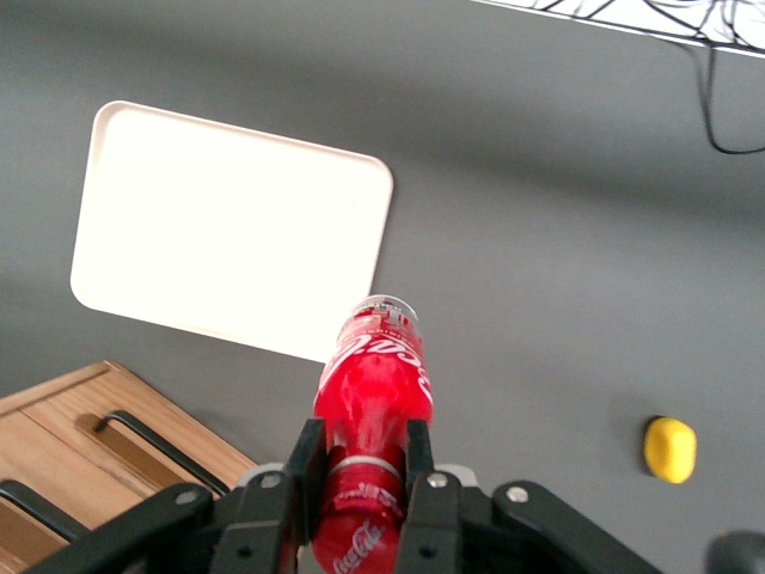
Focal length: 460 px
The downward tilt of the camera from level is 83 deg.
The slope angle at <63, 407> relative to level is 89 deg.
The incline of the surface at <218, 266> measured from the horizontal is 0 deg.
